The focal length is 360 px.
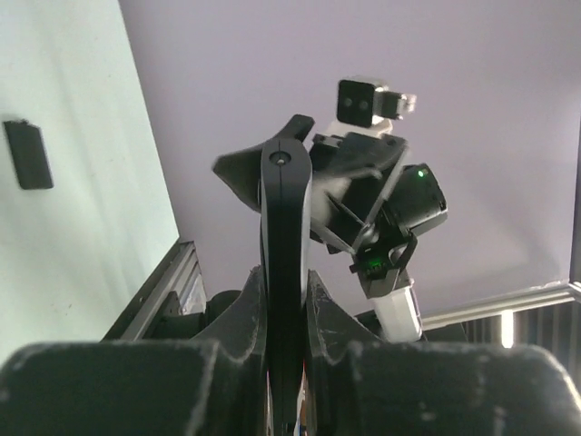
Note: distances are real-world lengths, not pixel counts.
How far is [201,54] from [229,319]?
718 mm

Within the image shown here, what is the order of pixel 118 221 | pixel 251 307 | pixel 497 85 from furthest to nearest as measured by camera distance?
pixel 497 85
pixel 118 221
pixel 251 307

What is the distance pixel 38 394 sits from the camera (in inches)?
1.42

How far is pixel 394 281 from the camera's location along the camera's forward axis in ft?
1.337

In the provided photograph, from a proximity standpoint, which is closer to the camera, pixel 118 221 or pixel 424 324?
pixel 118 221

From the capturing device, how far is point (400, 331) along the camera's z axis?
51.1cm

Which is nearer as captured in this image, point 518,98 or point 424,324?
point 518,98

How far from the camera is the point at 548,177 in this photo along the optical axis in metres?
0.836

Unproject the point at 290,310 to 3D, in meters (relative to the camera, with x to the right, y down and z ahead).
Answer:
(-0.001, 0.025, 0.099)

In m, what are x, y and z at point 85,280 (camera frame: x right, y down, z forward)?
(-0.214, 0.061, 0.363)

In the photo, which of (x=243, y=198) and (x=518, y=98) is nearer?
(x=243, y=198)

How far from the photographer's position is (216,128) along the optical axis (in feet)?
2.428

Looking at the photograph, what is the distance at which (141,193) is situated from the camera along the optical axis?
1.828 ft

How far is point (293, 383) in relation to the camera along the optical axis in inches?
4.40

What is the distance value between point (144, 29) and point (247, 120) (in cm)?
25.5

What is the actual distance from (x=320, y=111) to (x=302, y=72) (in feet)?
0.279

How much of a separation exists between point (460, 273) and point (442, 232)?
129 millimetres

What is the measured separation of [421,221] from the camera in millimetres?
366

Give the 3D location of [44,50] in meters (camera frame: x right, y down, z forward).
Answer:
(-0.255, -0.174, 0.358)

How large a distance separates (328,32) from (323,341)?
29.26 inches

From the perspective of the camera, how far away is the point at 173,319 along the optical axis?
51.4 cm

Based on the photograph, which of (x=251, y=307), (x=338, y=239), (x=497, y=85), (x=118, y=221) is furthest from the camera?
(x=497, y=85)

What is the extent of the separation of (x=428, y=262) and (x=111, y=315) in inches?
28.38
